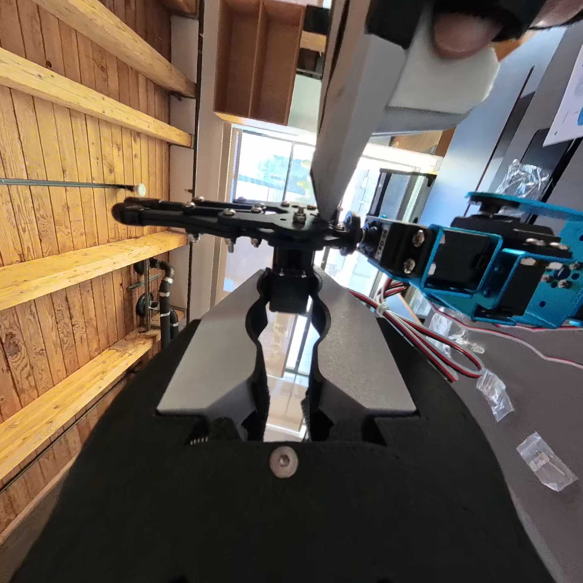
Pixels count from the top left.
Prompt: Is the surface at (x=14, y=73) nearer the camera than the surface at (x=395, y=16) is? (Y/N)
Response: N

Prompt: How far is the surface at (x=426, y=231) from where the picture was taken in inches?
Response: ~3.8 inches

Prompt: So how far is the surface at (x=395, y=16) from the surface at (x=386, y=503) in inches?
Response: ~4.7 inches

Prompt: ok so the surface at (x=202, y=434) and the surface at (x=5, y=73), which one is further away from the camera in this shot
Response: the surface at (x=5, y=73)

